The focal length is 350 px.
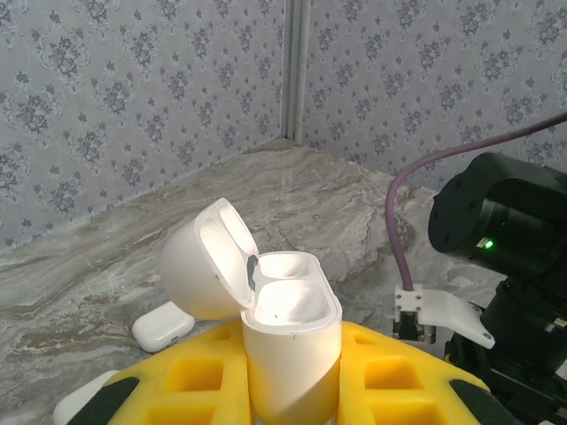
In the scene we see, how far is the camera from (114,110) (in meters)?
0.546

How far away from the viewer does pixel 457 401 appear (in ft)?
0.197

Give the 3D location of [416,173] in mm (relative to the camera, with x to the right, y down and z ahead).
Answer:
(300, -88, 769)

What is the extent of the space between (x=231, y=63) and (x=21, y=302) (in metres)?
0.543

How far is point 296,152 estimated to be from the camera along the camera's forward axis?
2.621ft

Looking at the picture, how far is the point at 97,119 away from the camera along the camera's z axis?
1.732 ft

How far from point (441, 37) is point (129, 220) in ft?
2.100

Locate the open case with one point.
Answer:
[283, 310]

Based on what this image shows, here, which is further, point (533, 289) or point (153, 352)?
point (153, 352)

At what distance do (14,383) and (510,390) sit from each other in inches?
16.13

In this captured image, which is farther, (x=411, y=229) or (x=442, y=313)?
(x=411, y=229)

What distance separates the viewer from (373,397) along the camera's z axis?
6.1 centimetres

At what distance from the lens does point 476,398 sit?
0.061 m

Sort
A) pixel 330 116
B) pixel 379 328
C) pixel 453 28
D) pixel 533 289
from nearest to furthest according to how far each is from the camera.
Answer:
1. pixel 533 289
2. pixel 379 328
3. pixel 453 28
4. pixel 330 116

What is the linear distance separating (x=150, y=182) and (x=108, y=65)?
214 millimetres

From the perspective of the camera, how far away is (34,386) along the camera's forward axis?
1.053 ft

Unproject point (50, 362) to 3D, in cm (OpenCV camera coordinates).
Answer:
(-22.9, 14.9, 34.1)

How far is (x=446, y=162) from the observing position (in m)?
0.722
